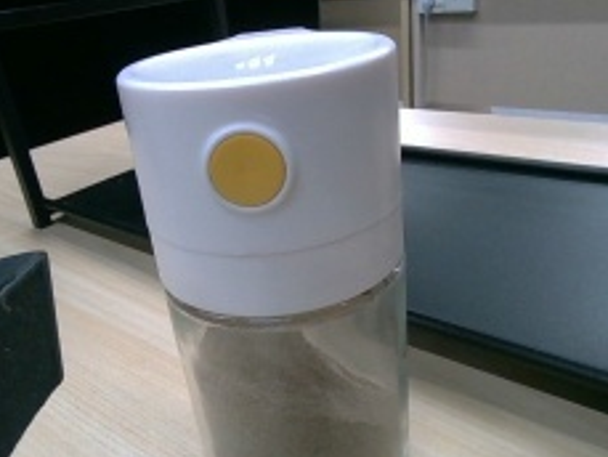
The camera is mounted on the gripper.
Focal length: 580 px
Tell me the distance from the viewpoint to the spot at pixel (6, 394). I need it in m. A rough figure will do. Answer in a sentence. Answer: The camera sees the spot at pixel (6, 394) at a depth of 0.08 meters.
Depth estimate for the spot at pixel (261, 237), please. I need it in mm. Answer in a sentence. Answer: The spot at pixel (261, 237) appears at a camera distance of 122 millimeters.
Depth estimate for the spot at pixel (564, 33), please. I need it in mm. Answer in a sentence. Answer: The range from the camera to the spot at pixel (564, 33) is 1520 millimeters.
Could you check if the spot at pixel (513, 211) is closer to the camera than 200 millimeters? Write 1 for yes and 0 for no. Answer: 0
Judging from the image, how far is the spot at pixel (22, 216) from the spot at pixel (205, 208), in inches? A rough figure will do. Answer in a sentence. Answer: Taking depth into account, the spot at pixel (22, 216) and the spot at pixel (205, 208) are 15 inches apart.
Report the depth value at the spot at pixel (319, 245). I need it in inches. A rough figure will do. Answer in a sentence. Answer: The spot at pixel (319, 245) lies at roughly 5 inches from the camera.
